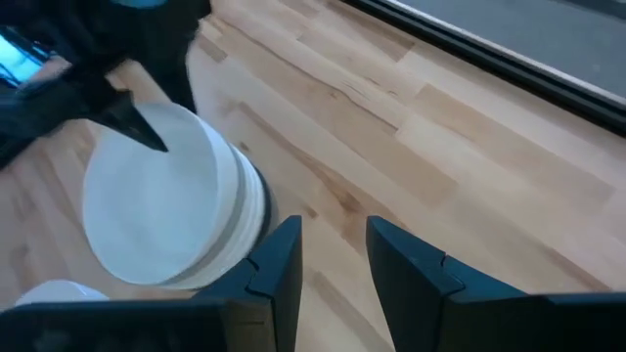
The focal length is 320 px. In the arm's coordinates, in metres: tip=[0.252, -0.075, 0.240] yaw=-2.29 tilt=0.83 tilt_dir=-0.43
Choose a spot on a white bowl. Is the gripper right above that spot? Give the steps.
White bowl: pixel (161, 195)
Spot straight below the gripper: (394, 289)
Offset right in the image ≈ -0.211 m
Offset up in the image ≈ 0.083 m
Image right, in the arm's axes = (cos(yaw), sin(yaw)) = (cos(-2.29), sin(-2.29)) = (-0.659, -0.752)
Image up, in the arm's axes = (-sin(yaw), cos(yaw)) = (0.752, -0.659)
Move = offset right × image right + offset up × image up = -0.211 × (-0.659, -0.752) + 0.083 × (0.752, -0.659) = (0.201, 0.104) m
Goal = tip + move = (0.252, -0.075) + (0.201, 0.104) = (0.453, 0.029) m
Length of the move = √(0.201² + 0.104²) = 0.226 m
Lined up (within 0.02 m)? 0.226 ≥ 0.02, so no
